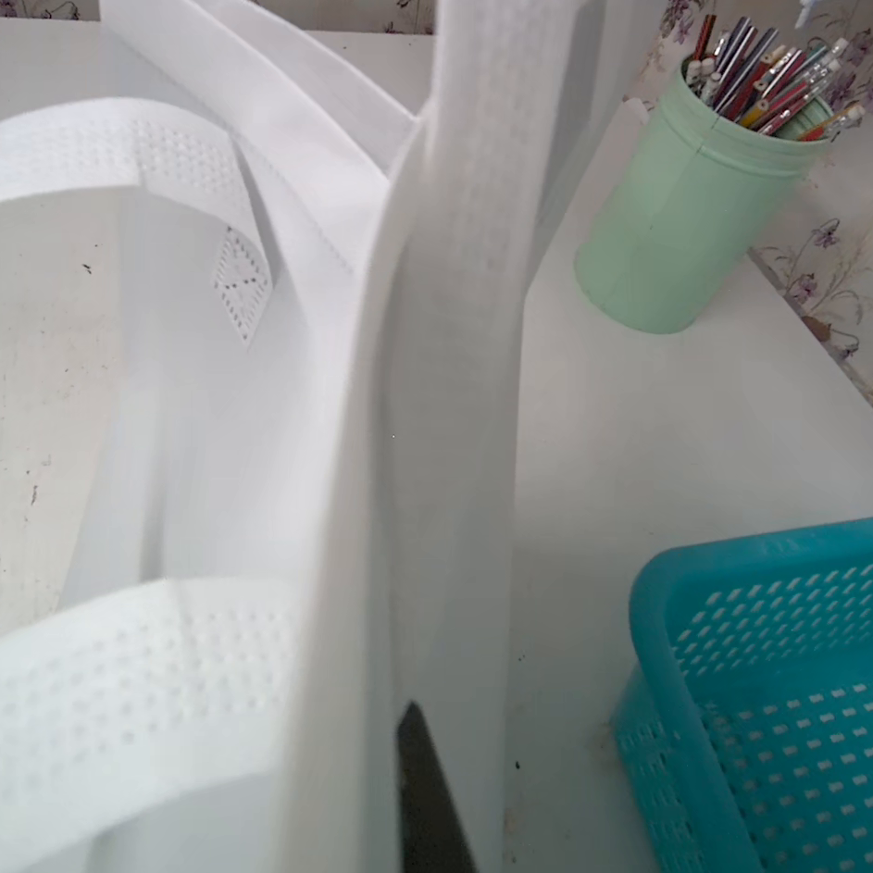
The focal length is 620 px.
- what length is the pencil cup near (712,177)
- About 148 mm, I think.
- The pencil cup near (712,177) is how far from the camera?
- Depth: 387 mm.
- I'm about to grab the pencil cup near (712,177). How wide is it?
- That'd be about 94 mm.
